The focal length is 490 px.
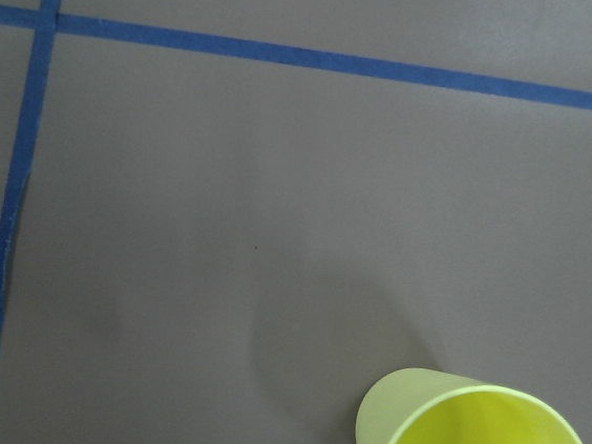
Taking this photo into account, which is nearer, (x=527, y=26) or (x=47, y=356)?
(x=47, y=356)

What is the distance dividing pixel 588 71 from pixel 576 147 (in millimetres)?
42

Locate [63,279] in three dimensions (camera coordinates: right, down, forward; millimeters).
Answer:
(-109, 27, 232)

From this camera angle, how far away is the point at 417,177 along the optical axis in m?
0.25

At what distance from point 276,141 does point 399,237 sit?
3.07 inches

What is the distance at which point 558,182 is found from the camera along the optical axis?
25.0 centimetres

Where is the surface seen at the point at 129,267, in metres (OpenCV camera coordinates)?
(-0.079, 0.022, 0.235)

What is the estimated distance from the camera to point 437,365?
23.8cm

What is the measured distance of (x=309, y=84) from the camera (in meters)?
0.25

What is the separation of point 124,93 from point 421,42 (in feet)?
0.50

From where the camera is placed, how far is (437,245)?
0.24 metres

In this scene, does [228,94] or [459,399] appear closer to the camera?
[459,399]

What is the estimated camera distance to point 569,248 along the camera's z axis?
0.811ft

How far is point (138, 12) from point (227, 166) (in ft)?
0.29

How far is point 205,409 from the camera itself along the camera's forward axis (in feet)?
0.76

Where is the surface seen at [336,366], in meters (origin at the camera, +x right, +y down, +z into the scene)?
(0.020, 0.070, 0.235)

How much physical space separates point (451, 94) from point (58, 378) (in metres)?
0.24

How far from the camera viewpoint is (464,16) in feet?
0.84

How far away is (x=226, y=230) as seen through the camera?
0.24 metres
